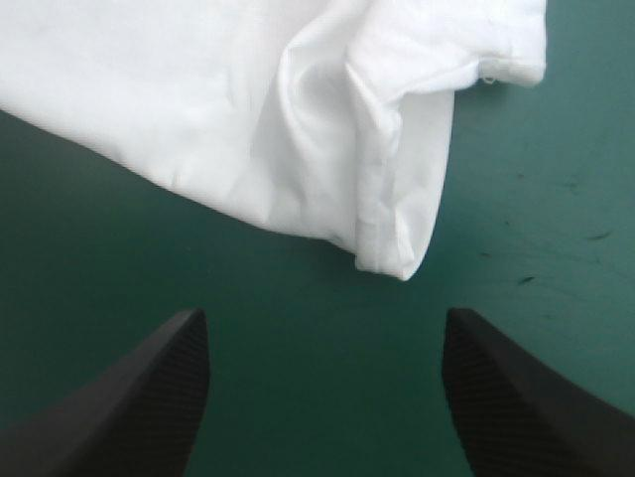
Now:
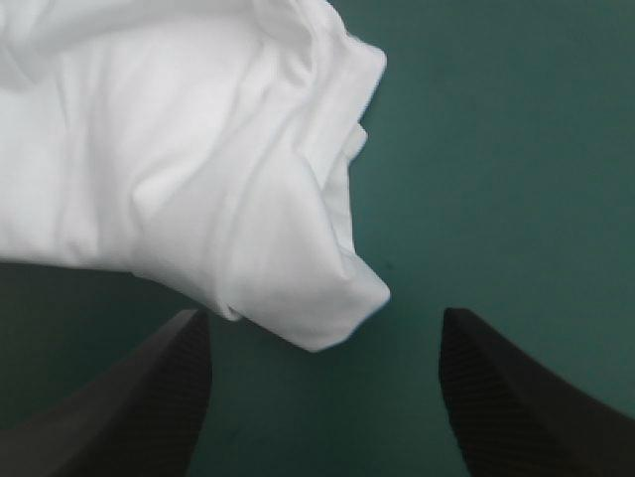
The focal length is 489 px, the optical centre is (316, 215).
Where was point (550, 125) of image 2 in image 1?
out of view
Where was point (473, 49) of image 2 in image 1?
out of view
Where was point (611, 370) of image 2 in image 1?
out of view
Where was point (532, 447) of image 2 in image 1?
on the gripper
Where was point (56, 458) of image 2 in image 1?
on the gripper
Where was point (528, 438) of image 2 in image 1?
on the gripper
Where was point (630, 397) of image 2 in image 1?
out of view
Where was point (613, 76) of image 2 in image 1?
out of view
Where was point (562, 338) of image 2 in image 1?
out of view
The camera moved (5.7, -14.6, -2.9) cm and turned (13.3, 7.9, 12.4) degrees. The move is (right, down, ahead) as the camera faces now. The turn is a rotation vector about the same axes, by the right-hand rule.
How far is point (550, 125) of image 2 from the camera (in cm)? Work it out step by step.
Same point in image 1: out of view, so can't triangulate
Depth by eye ≈ 25.6 cm
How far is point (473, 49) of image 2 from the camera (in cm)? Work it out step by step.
Same point in image 1: out of view, so can't triangulate
Depth by eye ≈ 26.2 cm
